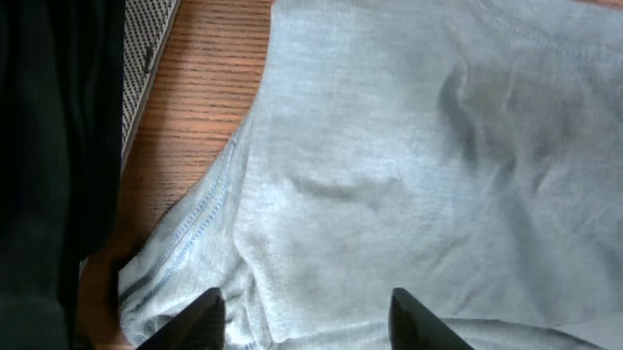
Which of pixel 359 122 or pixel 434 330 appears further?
pixel 359 122

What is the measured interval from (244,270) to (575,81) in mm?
169

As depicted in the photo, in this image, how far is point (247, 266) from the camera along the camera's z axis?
0.542 feet

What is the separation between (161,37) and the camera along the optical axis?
0.451ft

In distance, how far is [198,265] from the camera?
6.59 inches

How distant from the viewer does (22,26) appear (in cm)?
9.0

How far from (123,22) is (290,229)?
0.337 ft

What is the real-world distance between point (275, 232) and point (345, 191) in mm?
37

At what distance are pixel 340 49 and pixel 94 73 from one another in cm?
8.7

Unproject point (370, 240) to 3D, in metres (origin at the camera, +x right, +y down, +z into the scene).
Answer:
(0.028, 0.031, 0.165)

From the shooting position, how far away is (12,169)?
0.10 m

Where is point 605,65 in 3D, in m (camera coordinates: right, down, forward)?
(0.124, -0.046, 0.147)

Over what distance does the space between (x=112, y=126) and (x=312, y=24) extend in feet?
0.28

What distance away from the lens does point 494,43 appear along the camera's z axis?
143mm

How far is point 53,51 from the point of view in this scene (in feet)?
0.32

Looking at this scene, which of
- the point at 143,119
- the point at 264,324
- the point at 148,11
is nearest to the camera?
the point at 148,11

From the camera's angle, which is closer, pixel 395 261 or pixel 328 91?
pixel 328 91

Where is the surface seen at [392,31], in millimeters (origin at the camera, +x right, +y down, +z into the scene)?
(32, -56, 139)

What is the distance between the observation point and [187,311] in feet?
0.25

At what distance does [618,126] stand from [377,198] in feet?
0.36

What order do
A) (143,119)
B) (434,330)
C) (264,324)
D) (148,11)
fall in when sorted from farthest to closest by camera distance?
(264,324), (143,119), (148,11), (434,330)

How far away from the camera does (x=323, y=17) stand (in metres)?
0.14

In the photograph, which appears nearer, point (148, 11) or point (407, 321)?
point (407, 321)
